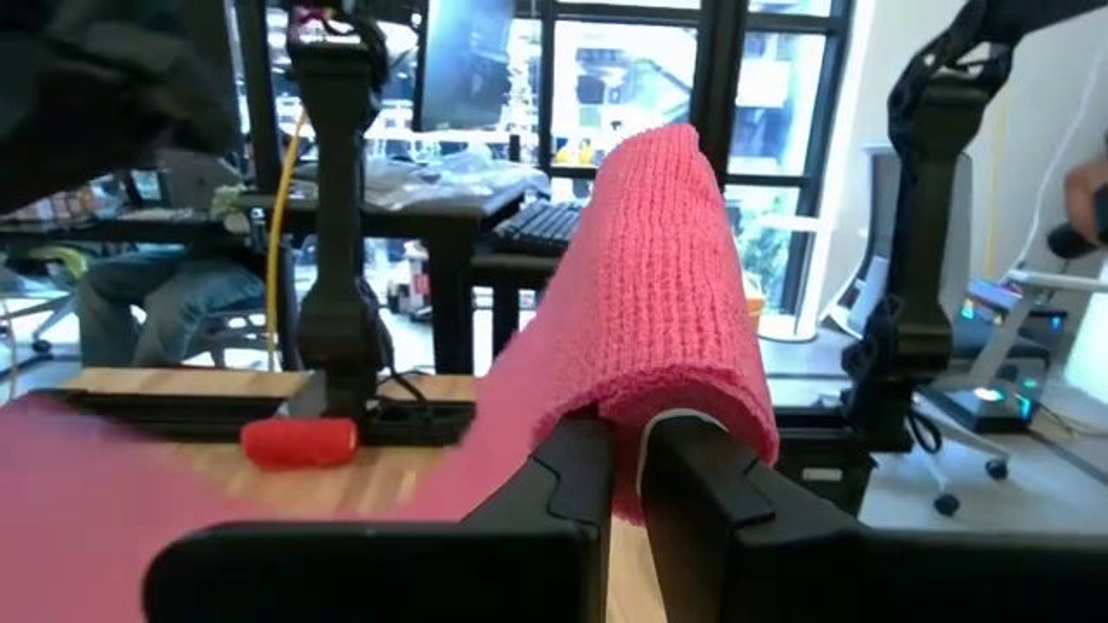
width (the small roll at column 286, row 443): 5.1 cm
